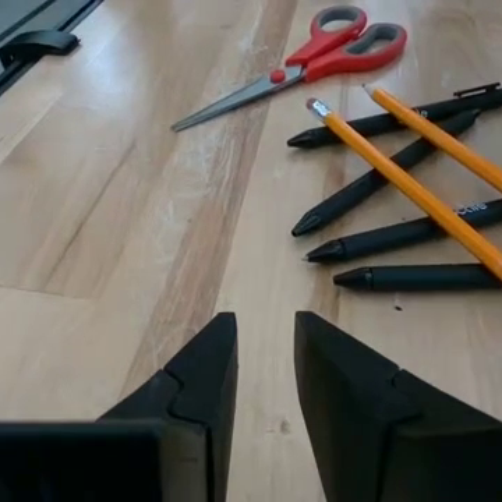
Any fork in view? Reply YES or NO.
NO
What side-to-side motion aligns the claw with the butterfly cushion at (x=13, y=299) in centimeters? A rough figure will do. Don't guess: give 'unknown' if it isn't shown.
unknown
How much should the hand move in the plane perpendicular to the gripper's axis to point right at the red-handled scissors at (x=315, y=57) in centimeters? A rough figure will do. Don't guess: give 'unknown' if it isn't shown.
right 5 / up 7
